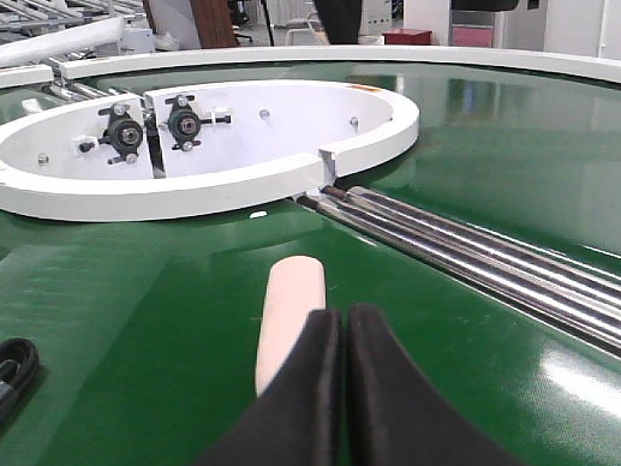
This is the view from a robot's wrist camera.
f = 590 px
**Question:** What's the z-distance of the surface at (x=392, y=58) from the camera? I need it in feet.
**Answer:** 5.2 feet

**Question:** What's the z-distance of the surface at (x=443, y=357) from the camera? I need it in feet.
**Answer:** 1.3 feet

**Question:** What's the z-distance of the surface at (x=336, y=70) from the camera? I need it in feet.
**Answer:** 4.9 feet

